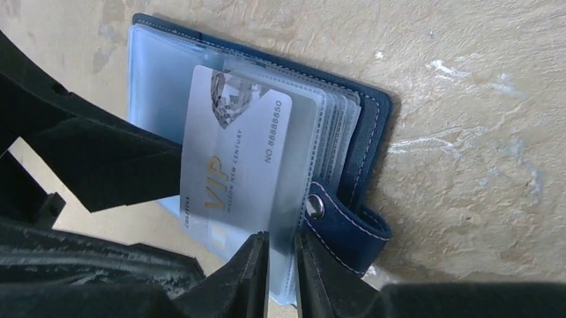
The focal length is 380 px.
Fingertip proximity: the card holder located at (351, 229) or the whitish-grey credit card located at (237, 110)? the card holder
